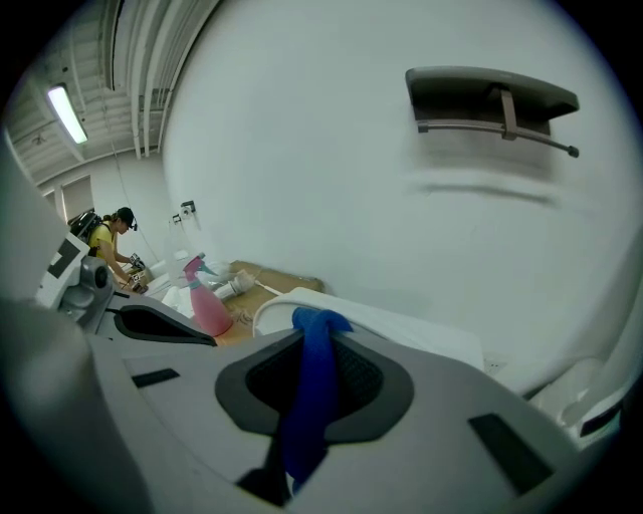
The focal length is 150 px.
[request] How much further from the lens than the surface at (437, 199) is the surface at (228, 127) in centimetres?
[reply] 26.0
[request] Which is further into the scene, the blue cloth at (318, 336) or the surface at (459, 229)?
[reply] surface at (459, 229)
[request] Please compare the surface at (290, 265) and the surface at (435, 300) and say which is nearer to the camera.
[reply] surface at (435, 300)
